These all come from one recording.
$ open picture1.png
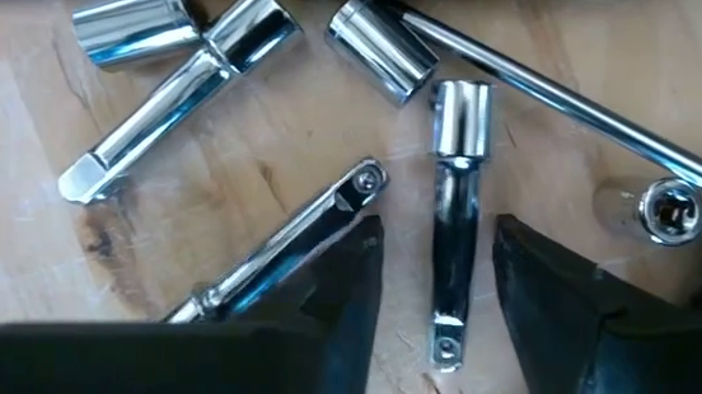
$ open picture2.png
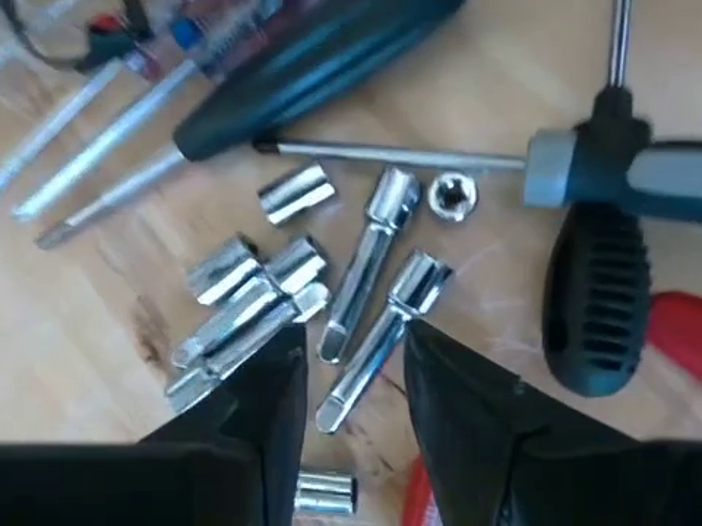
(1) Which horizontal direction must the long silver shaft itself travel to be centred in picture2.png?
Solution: right
